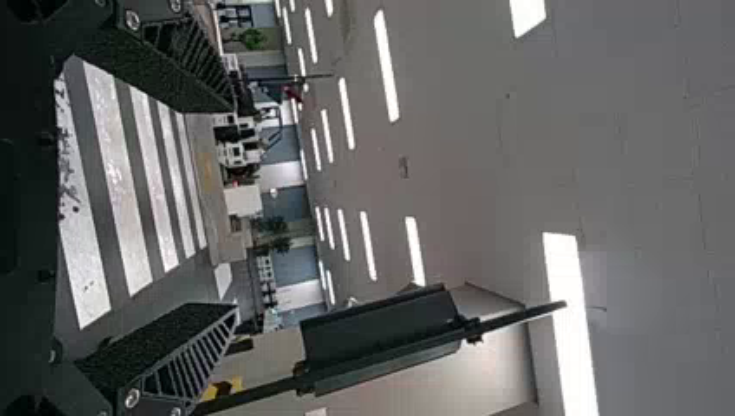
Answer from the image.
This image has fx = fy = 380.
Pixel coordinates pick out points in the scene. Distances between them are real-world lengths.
The segment joining pixel x=425, y=158 and pixel x=392, y=181 has a length of 1.17 meters.
Seen from the camera, pixel x=392, y=181 lies at a depth of 4.97 meters.
The range from the camera to pixel x=519, y=297 is 2.63 meters.
Along the camera's viewing axis, pixel x=654, y=271 is 1.61 meters out.
The distance from the camera to pixel x=321, y=156 exceeds that to pixel x=425, y=158 by 6.34 meters.
The range from the camera to pixel x=328, y=179 is 9.73 meters.
